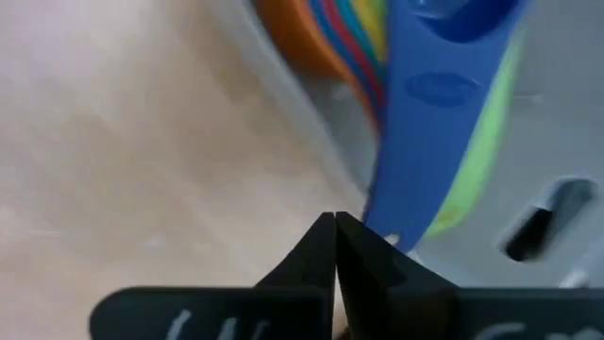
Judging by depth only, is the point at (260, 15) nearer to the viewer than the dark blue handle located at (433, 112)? No.
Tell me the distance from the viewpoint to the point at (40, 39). 10.5 cm.
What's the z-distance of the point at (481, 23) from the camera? 8.0 cm.
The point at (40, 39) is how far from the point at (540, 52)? 23.2 cm.
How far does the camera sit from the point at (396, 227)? 9.9 cm.
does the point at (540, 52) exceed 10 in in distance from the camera No.
